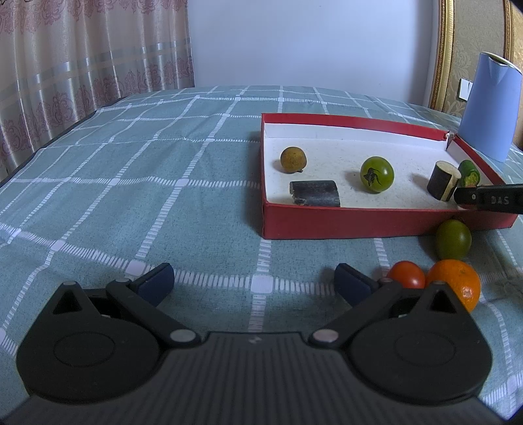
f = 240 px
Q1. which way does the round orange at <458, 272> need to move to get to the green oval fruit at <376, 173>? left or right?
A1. left

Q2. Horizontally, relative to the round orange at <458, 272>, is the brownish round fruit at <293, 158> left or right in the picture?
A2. left

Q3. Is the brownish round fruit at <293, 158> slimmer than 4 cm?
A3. yep

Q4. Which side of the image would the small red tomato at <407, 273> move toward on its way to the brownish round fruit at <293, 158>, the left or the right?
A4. left

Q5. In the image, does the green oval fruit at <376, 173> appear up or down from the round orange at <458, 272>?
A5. up

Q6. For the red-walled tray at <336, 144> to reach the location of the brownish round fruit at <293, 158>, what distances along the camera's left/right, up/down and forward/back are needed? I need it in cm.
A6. left by 6.8 cm, down by 3.5 cm and back by 6.6 cm

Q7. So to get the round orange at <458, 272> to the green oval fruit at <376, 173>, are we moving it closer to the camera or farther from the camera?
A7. farther

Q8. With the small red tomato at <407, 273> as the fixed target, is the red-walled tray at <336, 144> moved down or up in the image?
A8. down

